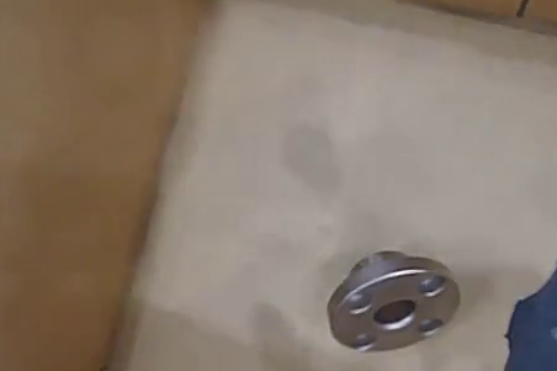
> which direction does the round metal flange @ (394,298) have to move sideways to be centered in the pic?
left
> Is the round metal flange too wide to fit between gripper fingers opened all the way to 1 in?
yes
